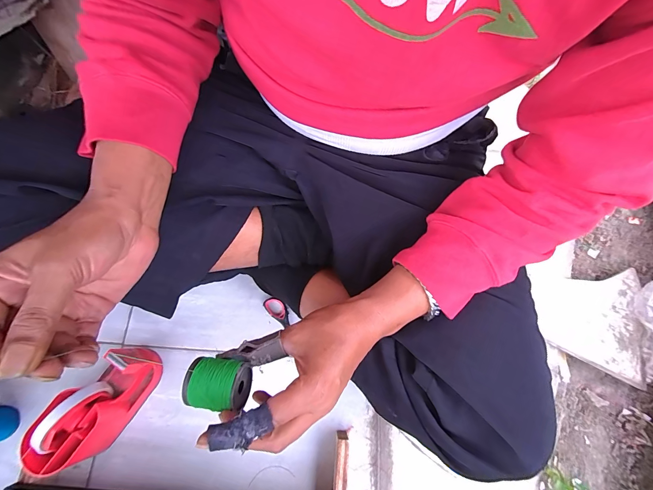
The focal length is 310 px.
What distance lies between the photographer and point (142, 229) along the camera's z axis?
274 mm

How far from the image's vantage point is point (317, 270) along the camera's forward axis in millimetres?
428

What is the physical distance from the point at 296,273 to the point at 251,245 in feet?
0.241

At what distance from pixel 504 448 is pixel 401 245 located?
0.222 m

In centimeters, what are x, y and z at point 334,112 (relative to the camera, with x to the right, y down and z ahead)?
(0.8, -13.7, 32.1)

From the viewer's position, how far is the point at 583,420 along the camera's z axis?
0.495 m

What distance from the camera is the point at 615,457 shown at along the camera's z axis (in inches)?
18.96

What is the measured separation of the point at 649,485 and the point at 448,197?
528 millimetres

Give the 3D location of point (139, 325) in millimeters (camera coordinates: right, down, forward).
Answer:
(-292, 126, 475)

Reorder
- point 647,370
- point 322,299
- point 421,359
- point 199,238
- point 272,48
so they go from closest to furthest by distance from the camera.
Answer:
point 272,48, point 421,359, point 199,238, point 322,299, point 647,370

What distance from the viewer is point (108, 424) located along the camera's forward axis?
0.407 m

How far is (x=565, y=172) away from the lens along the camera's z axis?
26.4 cm

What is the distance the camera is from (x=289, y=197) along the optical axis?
1.417 ft

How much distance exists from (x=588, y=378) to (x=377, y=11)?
0.629m

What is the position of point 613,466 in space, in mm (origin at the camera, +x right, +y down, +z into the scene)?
(443, 343, 478)

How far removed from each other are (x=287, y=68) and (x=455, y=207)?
0.222 metres

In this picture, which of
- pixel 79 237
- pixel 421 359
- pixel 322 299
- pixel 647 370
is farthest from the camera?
pixel 647 370

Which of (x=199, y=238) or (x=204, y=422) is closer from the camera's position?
(x=199, y=238)

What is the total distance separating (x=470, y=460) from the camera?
0.305 meters

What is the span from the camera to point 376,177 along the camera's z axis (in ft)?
1.249

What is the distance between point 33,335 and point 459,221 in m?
0.352

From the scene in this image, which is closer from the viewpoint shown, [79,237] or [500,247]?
[79,237]
